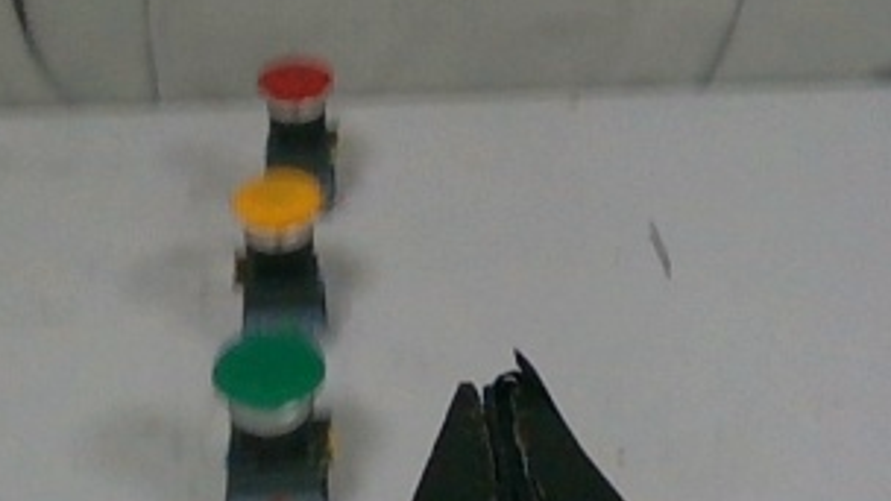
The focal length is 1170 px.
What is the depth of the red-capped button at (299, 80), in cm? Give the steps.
True size ≈ 3.6 cm
Edges: (259, 80), (332, 80)
Size in the image = 332 - 259 = 73 px
Distance = focal length · true size / size in the image = 1170 · 3.6 / 73 = 57.7 cm
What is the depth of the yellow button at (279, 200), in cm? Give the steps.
True size ≈ 3.6 cm
Edges: (233, 200), (320, 200)
Size in the image = 320 - 233 = 87 px
Distance = focal length · true size / size in the image = 1170 · 3.6 / 87 = 48.4 cm
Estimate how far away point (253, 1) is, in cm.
65.7
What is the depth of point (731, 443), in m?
0.46
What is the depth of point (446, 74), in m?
0.69
